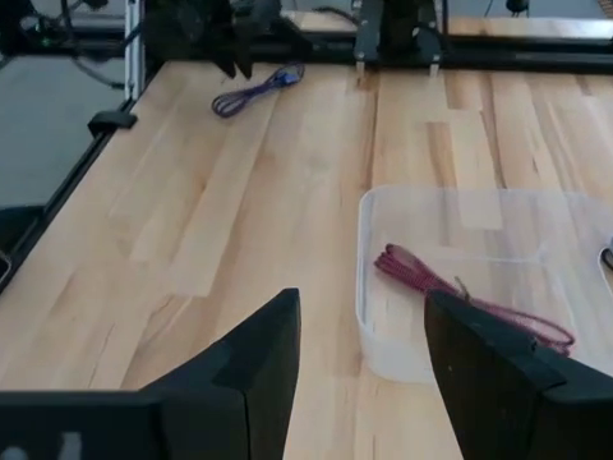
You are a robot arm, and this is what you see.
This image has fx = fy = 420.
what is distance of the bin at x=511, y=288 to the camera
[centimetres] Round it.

36cm

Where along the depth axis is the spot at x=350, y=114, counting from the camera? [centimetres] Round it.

55cm

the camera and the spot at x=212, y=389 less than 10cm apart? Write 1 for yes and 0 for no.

1

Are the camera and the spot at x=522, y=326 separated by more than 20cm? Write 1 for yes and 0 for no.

1

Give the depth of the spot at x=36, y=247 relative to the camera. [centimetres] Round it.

43cm

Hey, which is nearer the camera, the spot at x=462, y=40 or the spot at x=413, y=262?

The spot at x=413, y=262

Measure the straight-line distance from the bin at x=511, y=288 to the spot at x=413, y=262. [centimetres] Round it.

9cm

